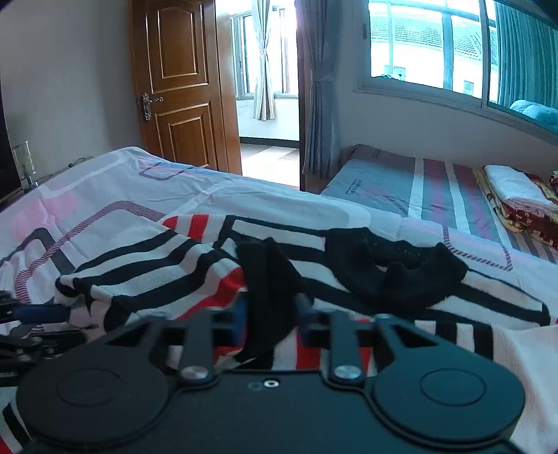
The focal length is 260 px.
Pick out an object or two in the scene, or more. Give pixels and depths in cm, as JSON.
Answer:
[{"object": "black collar", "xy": [394, 272], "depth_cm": 23.7}, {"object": "wooden door", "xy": [181, 83], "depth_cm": 150.1}]

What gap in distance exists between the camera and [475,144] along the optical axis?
121.1 centimetres

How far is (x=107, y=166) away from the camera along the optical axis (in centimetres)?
52.0

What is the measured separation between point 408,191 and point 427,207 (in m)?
0.150

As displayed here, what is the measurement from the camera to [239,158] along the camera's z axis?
2.243 m

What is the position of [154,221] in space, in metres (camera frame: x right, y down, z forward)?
(-0.168, -0.025, 0.331)

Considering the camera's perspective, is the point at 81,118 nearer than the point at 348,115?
Yes

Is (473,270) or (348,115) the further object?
(348,115)

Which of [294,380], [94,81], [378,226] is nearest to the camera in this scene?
[294,380]

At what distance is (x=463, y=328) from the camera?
0.547ft

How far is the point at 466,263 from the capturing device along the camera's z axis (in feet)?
0.748

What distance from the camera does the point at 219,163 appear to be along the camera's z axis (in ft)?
6.686

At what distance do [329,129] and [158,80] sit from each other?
1.175m

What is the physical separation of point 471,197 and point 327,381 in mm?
1344

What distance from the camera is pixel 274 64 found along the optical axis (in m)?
2.784

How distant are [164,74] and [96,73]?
0.476 m

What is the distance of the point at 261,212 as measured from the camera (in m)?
0.337

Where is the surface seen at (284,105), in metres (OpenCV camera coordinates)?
(0.099, -1.727, 3.053)
